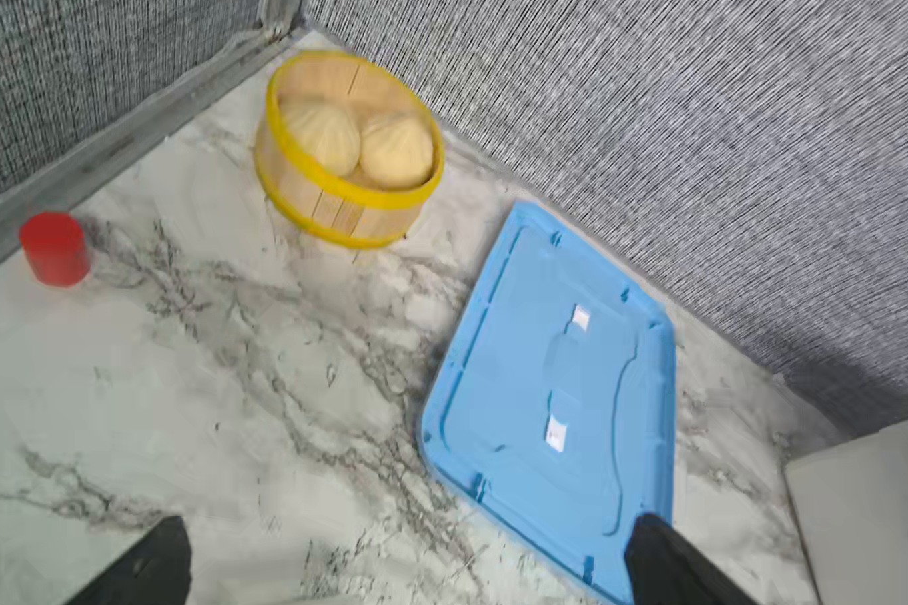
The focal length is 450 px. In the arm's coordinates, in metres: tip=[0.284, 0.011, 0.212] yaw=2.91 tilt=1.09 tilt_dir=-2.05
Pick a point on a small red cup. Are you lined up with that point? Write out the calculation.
Small red cup: pixel (55, 249)
Going straight down, the gripper lands at: (244, 574)
Offset right in the picture ≈ -0.138 m
Offset up in the picture ≈ 0.149 m
Picture right, in the arm's axes = (cos(yaw), sin(yaw)) = (cos(2.91), sin(2.91)) = (-0.973, 0.230)
Picture up, in the arm's axes = (-sin(yaw), cos(yaw)) = (-0.230, -0.973)
Move = offset right × picture right + offset up × picture up = -0.138 × (-0.973, 0.230) + 0.149 × (-0.230, -0.973) = (0.100, -0.177) m
Target = tip + move = (0.284, 0.011) + (0.100, -0.177) = (0.384, -0.166) m
Distance to move = √(0.100² + (-0.177)²) = 0.203 m
Lined up (within 0.02 m)? 0.203 ≥ 0.02, so no
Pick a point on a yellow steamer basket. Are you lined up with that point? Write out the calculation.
Yellow steamer basket: pixel (343, 153)
Going straight down, the gripper lands at: (244, 574)
Offset right in the picture ≈ 0.020 m
Offset up in the picture ≈ 0.275 m
Picture right, in the arm's axes = (cos(yaw), sin(yaw)) = (cos(2.91), sin(2.91)) = (-0.973, 0.230)
Picture up, in the arm's axes = (-sin(yaw), cos(yaw)) = (-0.230, -0.973)
Move = offset right × picture right + offset up × picture up = 0.020 × (-0.973, 0.230) + 0.275 × (-0.230, -0.973) = (-0.083, -0.263) m
Target = tip + move = (0.284, 0.011) + (-0.083, -0.263) = (0.201, -0.252) m
Distance to move = √((-0.083)² + (-0.263)²) = 0.276 m
Lined up (within 0.02 m)? 0.276 ≥ 0.02, so no
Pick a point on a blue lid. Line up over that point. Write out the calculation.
Blue lid: pixel (552, 381)
Going straight down, the gripper lands at: (244, 574)
Offset right in the picture ≈ 0.253 m
Offset up in the picture ≈ 0.147 m
Picture right, in the arm's axes = (cos(yaw), sin(yaw)) = (cos(2.91), sin(2.91)) = (-0.973, 0.230)
Picture up, in the arm's axes = (-sin(yaw), cos(yaw)) = (-0.230, -0.973)
Move = offset right × picture right + offset up × picture up = 0.253 × (-0.973, 0.230) + 0.147 × (-0.230, -0.973) = (-0.280, -0.085) m
Target = tip + move = (0.284, 0.011) + (-0.280, -0.085) = (0.004, -0.074) m
Distance to move = √((-0.280)² + (-0.085)²) = 0.293 m
Lined up to begin with (within 0.02 m)? 0.293 ≥ 0.02, so no
